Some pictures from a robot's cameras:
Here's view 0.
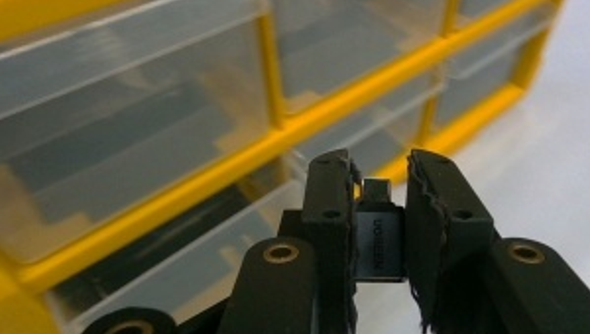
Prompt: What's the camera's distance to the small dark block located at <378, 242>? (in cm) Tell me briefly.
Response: About 9.5 centimetres.

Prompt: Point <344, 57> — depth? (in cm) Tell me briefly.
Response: Somewhere near 20.8 centimetres.

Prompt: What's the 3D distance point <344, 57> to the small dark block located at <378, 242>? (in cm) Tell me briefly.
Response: Looks like 13.3 centimetres.

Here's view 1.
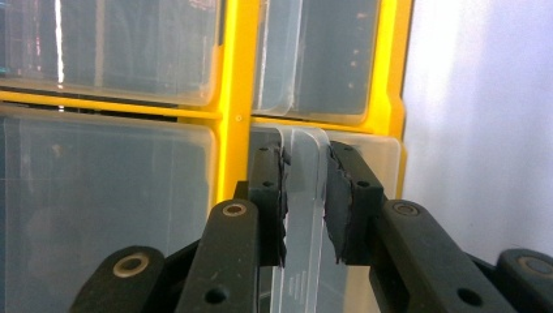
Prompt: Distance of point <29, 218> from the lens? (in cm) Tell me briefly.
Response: Roughly 8.4 centimetres from the viewpoint.

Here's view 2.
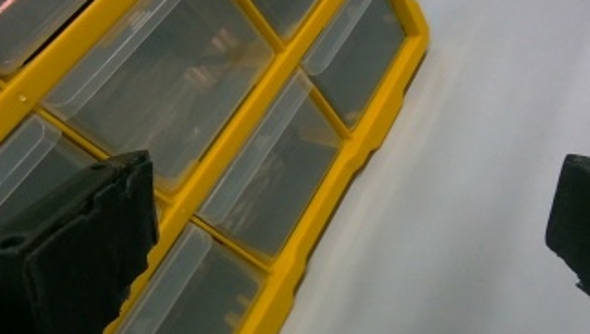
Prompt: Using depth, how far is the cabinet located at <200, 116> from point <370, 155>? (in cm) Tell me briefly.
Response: I'd say 15.5 centimetres.

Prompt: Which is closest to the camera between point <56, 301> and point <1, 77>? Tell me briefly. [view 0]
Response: That's point <1, 77>.

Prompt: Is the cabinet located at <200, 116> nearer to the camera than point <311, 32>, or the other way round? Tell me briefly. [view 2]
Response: It looks like the cabinet located at <200, 116> is nearer.

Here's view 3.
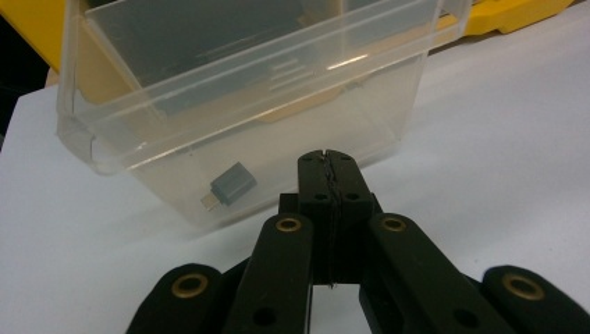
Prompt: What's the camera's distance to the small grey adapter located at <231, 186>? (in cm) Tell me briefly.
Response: Roughly 14.0 centimetres.

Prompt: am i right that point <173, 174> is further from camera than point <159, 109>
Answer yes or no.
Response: Yes

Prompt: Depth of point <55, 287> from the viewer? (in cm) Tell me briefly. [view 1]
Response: Maybe 7.9 centimetres.

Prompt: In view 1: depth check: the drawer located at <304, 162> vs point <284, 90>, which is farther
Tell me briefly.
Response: The farther one is point <284, 90>.

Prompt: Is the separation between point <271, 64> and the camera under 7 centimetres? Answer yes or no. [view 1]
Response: No

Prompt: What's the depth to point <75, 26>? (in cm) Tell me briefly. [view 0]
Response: Point <75, 26> sits about 12.1 centimetres away.

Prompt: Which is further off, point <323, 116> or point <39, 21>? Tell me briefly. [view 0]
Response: Point <323, 116> sits farther back.

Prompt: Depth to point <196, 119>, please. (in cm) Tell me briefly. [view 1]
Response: The camera is 11.1 centimetres from point <196, 119>.

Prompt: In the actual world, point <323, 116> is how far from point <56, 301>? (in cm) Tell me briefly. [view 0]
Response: My estimate is 14.0 centimetres.

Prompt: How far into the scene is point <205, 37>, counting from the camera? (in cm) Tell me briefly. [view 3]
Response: Point <205, 37> sits about 15.6 centimetres away.

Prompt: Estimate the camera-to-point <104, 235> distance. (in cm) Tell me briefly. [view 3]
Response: 17.3 centimetres.

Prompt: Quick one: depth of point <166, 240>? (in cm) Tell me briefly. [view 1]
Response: Looks like 10.9 centimetres.

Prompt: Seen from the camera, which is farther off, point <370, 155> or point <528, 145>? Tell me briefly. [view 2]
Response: Point <370, 155> is further away.

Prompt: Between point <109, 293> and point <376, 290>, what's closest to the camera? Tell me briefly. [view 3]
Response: Point <376, 290>, it seems.

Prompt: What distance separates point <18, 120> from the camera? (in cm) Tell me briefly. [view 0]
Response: Its depth is about 13.4 centimetres.

